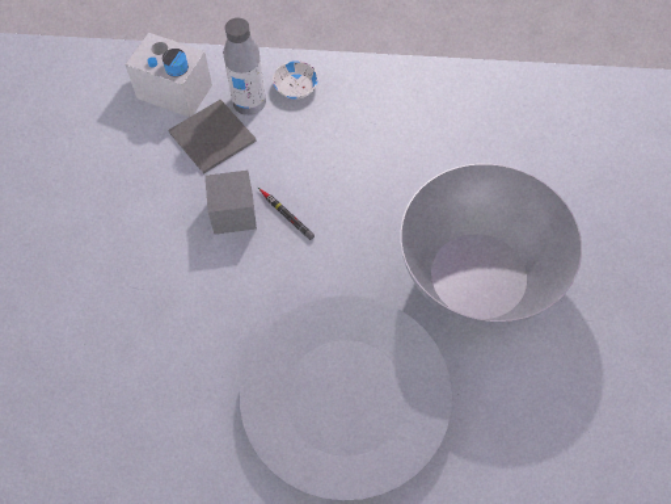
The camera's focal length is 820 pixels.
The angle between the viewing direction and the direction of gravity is 28°.
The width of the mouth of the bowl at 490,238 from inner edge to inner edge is 20.1 cm.
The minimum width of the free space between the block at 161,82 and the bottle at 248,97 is 3.8 cm.
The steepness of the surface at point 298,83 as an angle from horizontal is 0°.
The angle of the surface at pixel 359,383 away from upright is 90°.
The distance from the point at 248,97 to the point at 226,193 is 16.4 cm.
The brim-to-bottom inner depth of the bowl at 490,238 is 9.2 cm.
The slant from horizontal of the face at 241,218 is 90°.
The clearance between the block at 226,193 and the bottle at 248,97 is 12.8 cm.
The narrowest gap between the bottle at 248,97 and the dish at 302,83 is 1.4 cm.
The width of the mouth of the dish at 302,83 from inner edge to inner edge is 5.9 cm.
